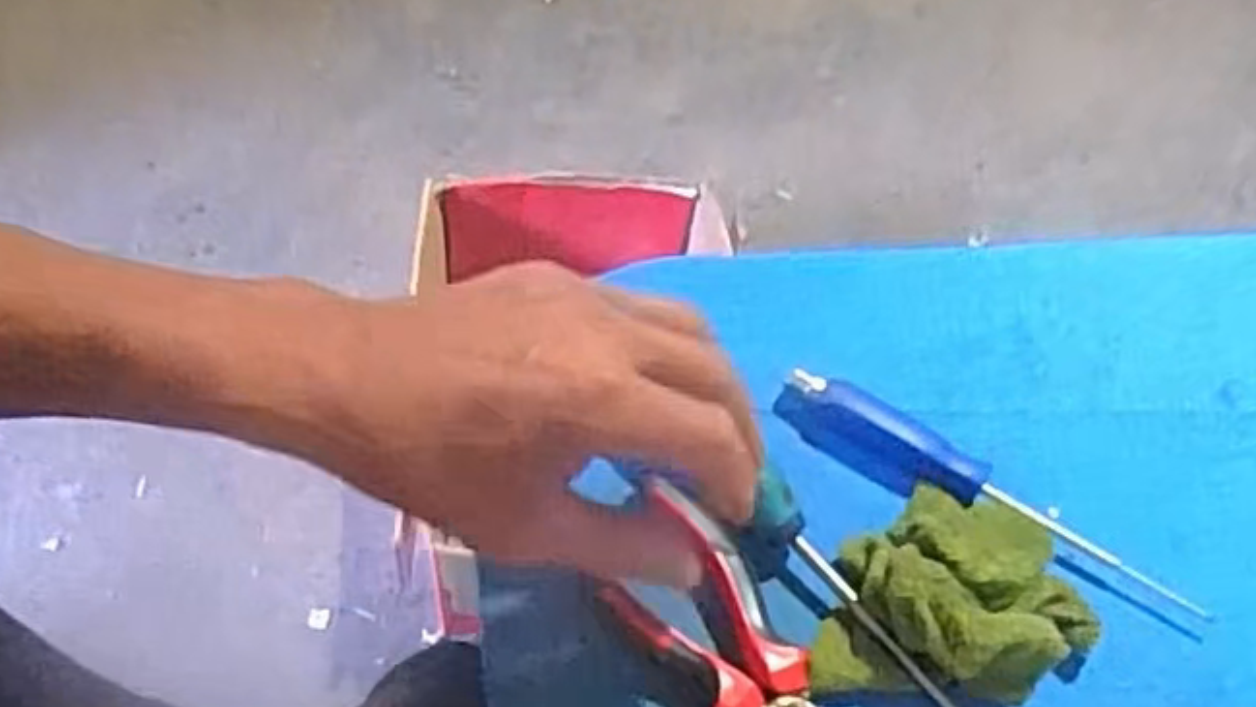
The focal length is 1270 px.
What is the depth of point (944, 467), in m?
0.516
